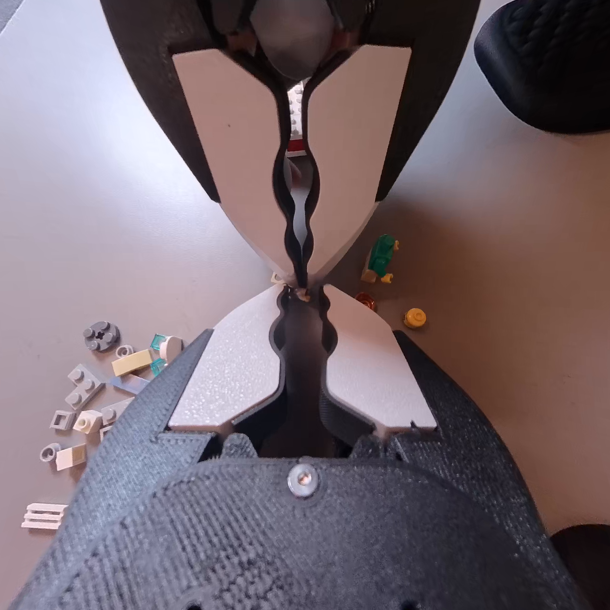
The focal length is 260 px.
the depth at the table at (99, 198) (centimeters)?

16.4 centimeters.

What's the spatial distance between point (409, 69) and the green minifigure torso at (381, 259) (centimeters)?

7.1 centimeters.

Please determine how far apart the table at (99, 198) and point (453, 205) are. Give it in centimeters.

22.9 centimeters.

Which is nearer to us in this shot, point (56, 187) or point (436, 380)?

Point (436, 380).

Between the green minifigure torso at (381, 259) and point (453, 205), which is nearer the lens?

The green minifigure torso at (381, 259).

